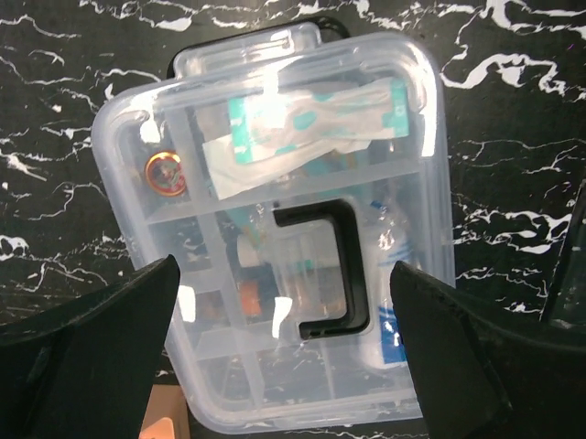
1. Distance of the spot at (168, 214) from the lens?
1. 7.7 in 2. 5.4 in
1
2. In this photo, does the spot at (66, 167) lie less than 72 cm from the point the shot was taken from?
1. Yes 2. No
1
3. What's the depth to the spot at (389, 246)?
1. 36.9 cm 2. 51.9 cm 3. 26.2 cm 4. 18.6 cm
4
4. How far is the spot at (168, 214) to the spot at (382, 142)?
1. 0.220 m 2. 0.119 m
2
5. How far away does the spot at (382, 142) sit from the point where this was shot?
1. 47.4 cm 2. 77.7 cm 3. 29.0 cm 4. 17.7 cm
4
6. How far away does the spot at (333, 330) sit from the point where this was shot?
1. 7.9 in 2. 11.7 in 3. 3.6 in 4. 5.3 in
1
